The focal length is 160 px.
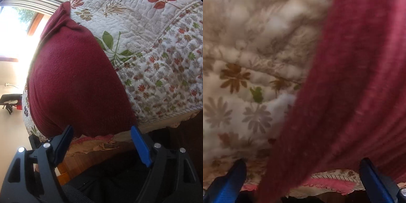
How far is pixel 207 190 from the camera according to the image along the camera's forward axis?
0.211 ft

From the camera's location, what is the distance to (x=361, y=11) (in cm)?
6.1

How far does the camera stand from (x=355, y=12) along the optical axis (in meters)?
0.062

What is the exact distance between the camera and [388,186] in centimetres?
7.3

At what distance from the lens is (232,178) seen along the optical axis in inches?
3.01
